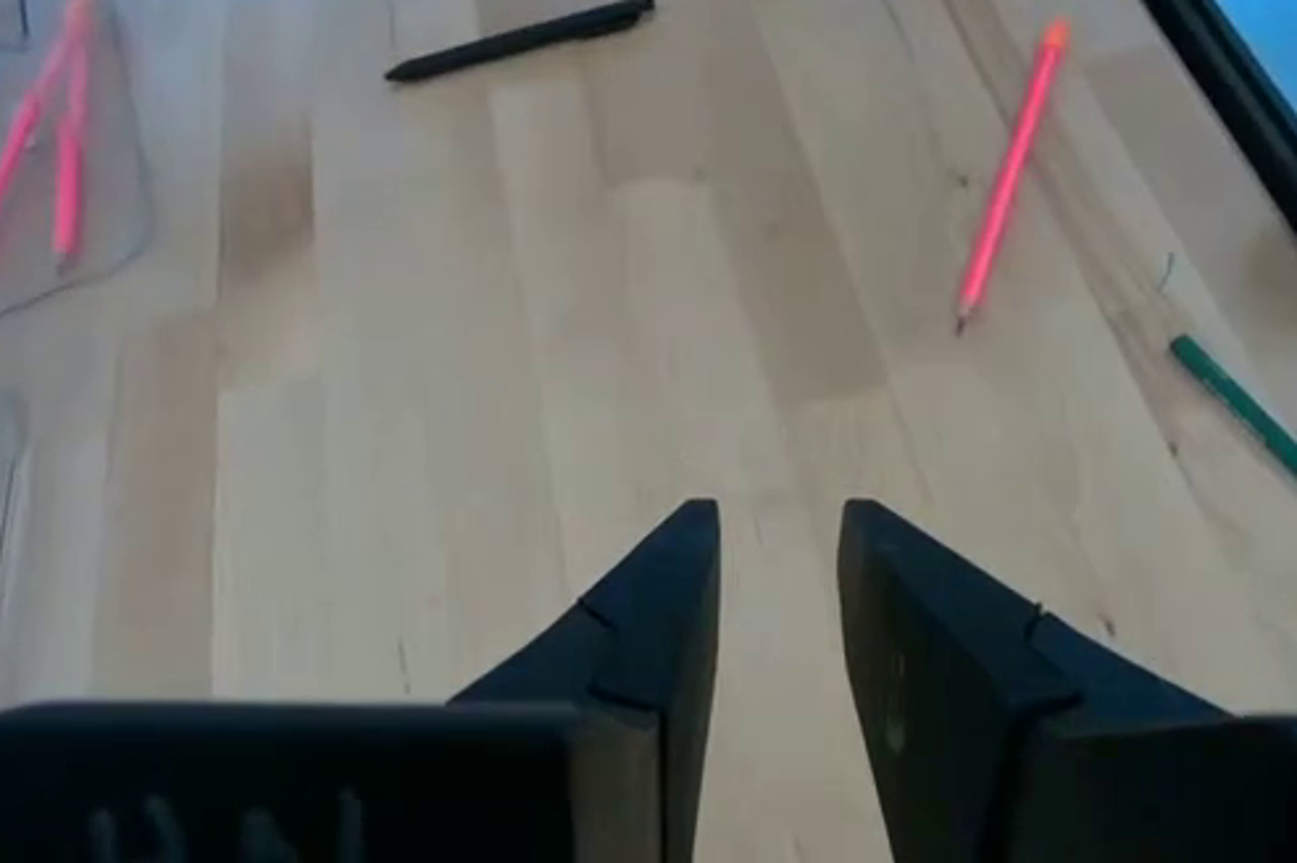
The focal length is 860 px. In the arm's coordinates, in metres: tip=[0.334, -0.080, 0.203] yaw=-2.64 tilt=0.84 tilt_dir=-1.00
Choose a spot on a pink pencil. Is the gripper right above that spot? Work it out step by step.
Pink pencil: pixel (987, 246)
Where the gripper would land: (788, 739)
Error right in the picture: about 0.096 m
Error up in the picture: about 0.196 m
Picture right, in the arm's axes = (cos(yaw), sin(yaw)) = (cos(-2.64), sin(-2.64)) = (-0.877, -0.481)
Picture up, in the arm's axes = (-sin(yaw), cos(yaw)) = (0.481, -0.877)
Move = error right * picture right + error up * picture up = 0.096 * (-0.877, -0.481) + 0.196 * (0.481, -0.877) = (0.010, -0.218) m
Target = tip + move = (0.334, -0.080) + (0.010, -0.218) = (0.344, -0.298) m
Length of the move = sqrt(0.010^2 + (-0.218)^2) = 0.218 m
Lined up (within 0.02 m)? 0.218 >= 0.02, so no
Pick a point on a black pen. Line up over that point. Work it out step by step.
Black pen: pixel (606, 19)
Where the gripper would land: (788, 739)
Error right in the picture: about -0.077 m
Error up in the picture: about 0.349 m
Picture right, in the arm's axes = (cos(yaw), sin(yaw)) = (cos(-2.64), sin(-2.64)) = (-0.877, -0.481)
Picture up, in the arm's axes = (-sin(yaw), cos(yaw)) = (0.481, -0.877)
Move = error right * picture right + error up * picture up = -0.077 * (-0.877, -0.481) + 0.349 * (0.481, -0.877) = (0.235, -0.269) m
Target = tip + move = (0.334, -0.080) + (0.235, -0.269) = (0.569, -0.349) m
Length of the move = sqrt(0.235^2 + (-0.269)^2) = 0.357 m
Lined up before the move (within 0.02 m)? 0.357 >= 0.02, so no
